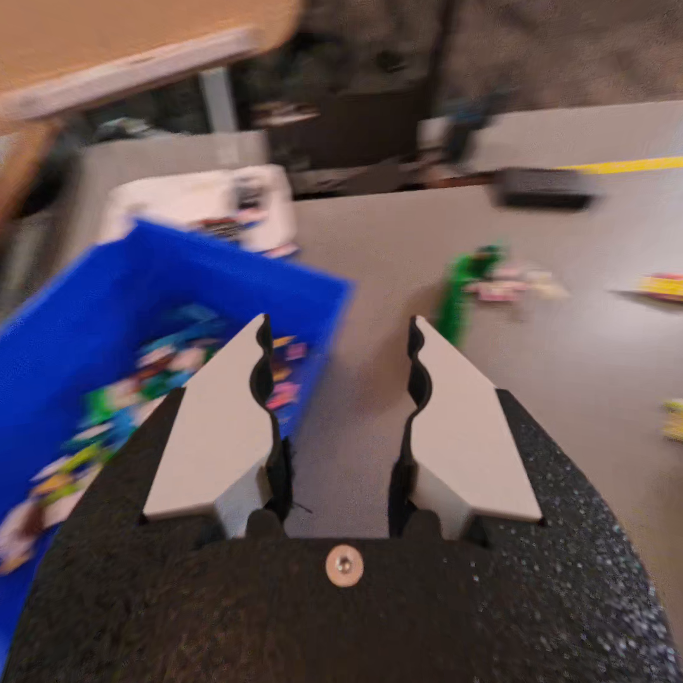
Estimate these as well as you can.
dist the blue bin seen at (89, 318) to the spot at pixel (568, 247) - 53.1 centimetres
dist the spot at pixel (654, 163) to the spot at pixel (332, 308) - 58.5 centimetres
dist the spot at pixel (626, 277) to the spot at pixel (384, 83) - 219.8 centimetres
